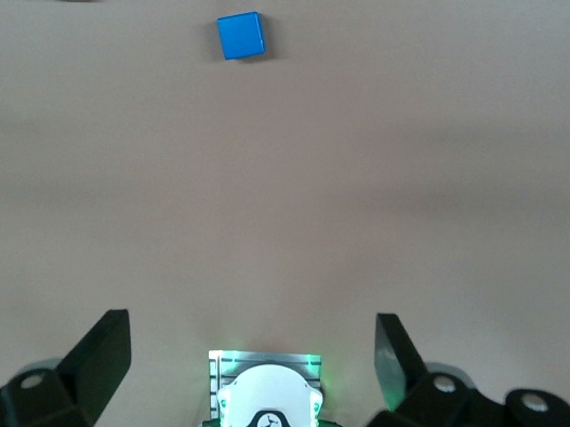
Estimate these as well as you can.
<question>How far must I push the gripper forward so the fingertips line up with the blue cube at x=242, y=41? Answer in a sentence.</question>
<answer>The approach depth from the fingertips to the blue cube at x=242, y=41 is about 14.6in.</answer>
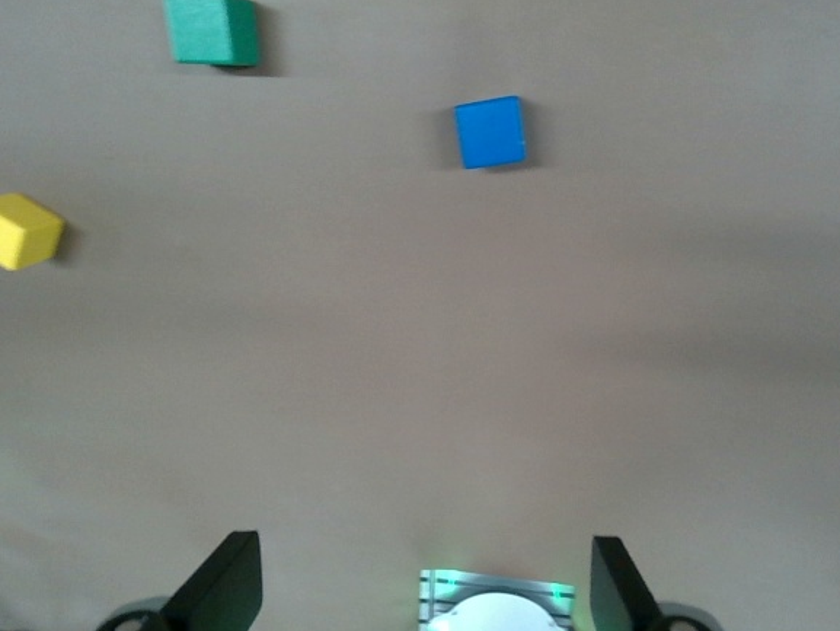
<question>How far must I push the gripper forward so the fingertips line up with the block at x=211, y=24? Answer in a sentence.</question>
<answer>The approach depth from the fingertips to the block at x=211, y=24 is about 11.9in.</answer>
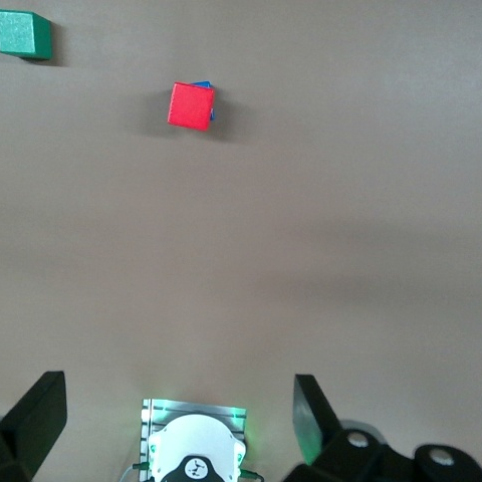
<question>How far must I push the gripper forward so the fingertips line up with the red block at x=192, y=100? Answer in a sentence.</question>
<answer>The approach depth from the fingertips to the red block at x=192, y=100 is about 12.8in.</answer>
